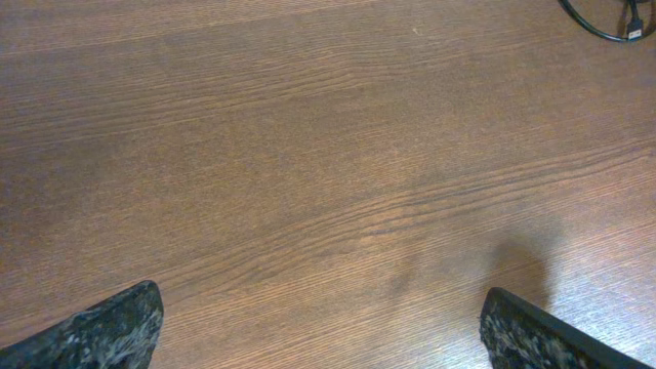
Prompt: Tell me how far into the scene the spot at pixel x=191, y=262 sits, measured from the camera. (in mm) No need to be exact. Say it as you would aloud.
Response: two hundred ninety-eight millimetres

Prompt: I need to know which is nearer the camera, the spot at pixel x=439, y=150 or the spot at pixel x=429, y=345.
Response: the spot at pixel x=429, y=345

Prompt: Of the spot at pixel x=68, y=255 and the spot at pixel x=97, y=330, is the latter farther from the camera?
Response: no

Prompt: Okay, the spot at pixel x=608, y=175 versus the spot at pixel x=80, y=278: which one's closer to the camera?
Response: the spot at pixel x=80, y=278

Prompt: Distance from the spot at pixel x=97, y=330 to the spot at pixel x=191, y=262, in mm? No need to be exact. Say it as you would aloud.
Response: two hundred forty-seven millimetres

